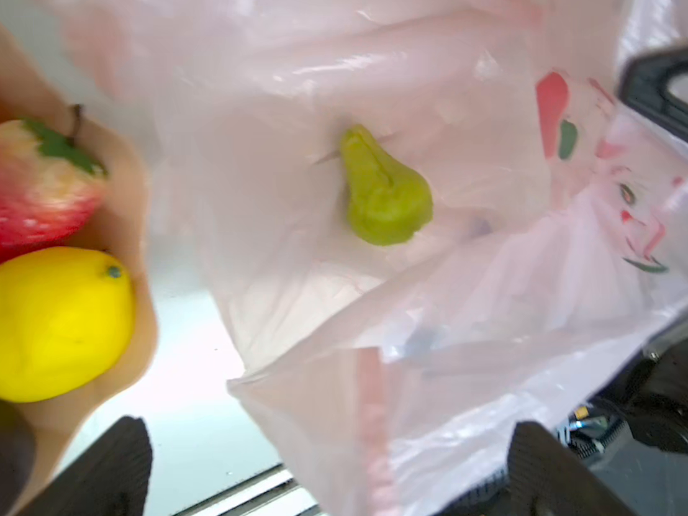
distance gripper fingertips→the lemon at 44,332? (Unit: centimetres) Digits only.
=> 15.2
Is the arm lined up on the wrinkled green fruit at 388,190, give or take 3.2 centimeters?
=> Nope
